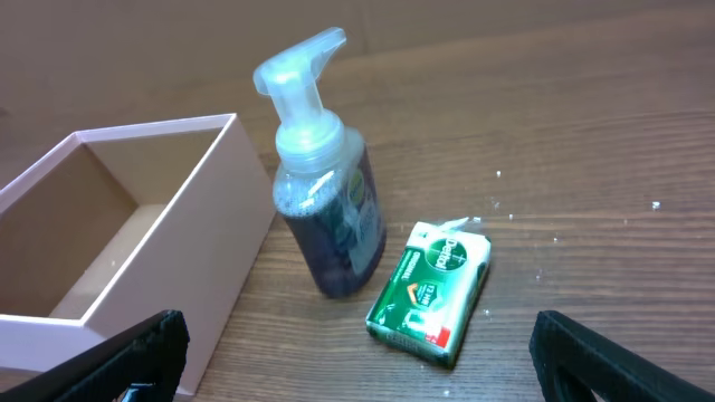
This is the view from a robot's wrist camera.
Q1. Compared with 3.6 inches, is the green soap bar narrower? True or false?
A1. true

Q2. Considering only the image's vertical axis, to reach the bottle, which way does the green soap bar need to move?
A2. up

